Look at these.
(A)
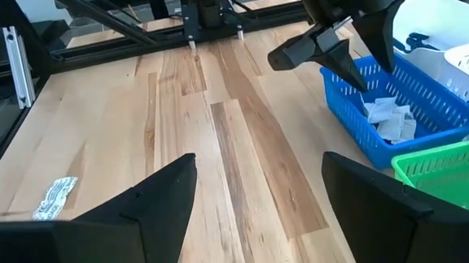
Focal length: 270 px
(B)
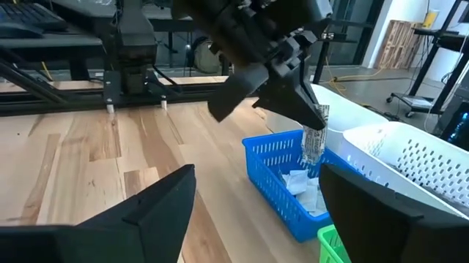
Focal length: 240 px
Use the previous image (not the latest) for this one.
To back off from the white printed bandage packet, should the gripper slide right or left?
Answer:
right
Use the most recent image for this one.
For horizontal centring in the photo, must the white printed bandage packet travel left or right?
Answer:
left
